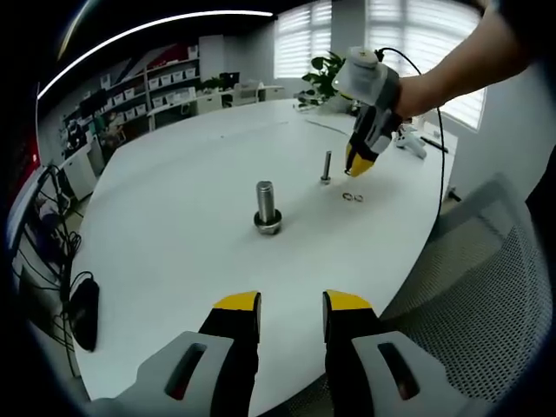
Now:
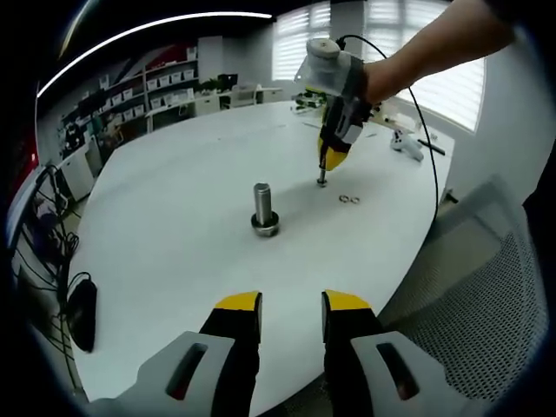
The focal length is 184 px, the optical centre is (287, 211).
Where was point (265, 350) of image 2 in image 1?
[264, 350]
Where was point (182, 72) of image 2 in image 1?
[183, 71]
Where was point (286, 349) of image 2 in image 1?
[288, 348]
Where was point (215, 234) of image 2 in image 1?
[218, 233]
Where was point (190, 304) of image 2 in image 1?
[193, 303]
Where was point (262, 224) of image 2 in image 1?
[265, 222]
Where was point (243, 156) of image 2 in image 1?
[246, 154]
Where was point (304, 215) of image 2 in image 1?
[307, 212]
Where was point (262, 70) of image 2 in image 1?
[264, 68]
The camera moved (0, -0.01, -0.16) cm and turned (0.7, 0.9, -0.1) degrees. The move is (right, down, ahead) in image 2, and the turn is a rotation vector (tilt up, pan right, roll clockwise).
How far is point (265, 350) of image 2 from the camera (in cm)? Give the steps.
In image 1: (264, 350)
Lens distortion: too large to triangulate
Estimated depth ≈ 13.3 cm
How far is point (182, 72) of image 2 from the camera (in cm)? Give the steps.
In image 1: (183, 71)
Lens distortion: too large to triangulate
Estimated depth ≈ 357.0 cm
